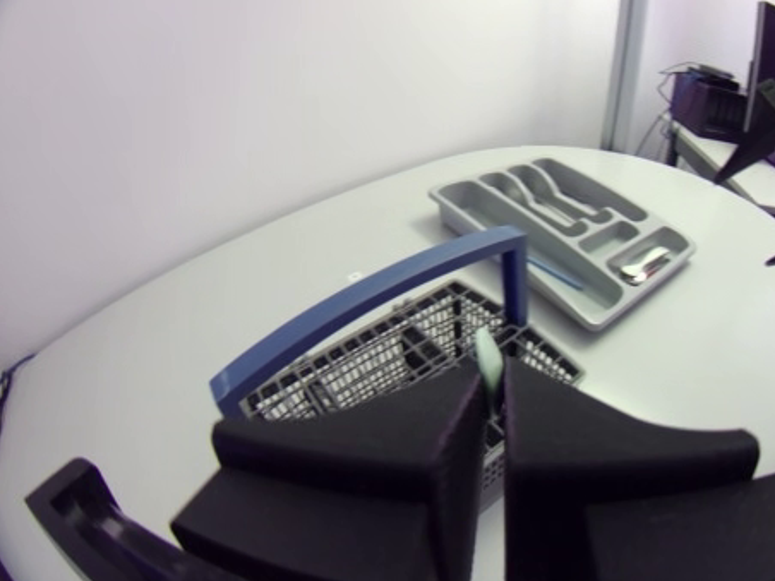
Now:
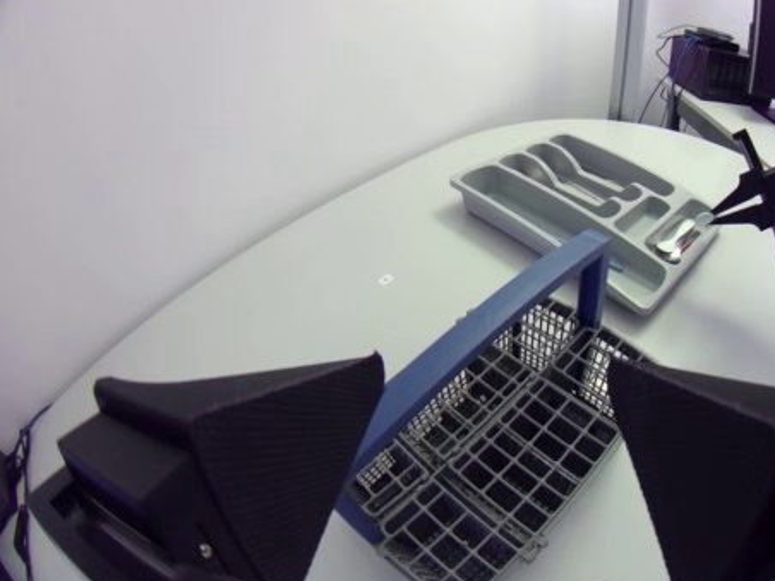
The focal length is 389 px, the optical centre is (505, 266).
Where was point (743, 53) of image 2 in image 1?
[742, 92]
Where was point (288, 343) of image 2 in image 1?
[254, 325]
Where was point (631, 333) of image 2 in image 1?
[577, 348]
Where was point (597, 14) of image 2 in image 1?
[599, 46]
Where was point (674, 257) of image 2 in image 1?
[637, 281]
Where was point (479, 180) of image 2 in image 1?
[456, 194]
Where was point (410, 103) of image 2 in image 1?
[403, 117]
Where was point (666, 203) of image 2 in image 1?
[636, 228]
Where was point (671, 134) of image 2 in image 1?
[662, 168]
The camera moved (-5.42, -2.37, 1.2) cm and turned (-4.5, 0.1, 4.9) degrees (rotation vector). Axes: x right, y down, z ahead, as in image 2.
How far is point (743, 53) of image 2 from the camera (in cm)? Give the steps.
Match in image 1: (742, 92)
Lens distortion: too large to triangulate
Depth by eye ~ 105.5 cm
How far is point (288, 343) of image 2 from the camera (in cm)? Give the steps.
Match in image 1: (254, 325)
Lens distortion: too large to triangulate
Depth by eye ~ 42.4 cm
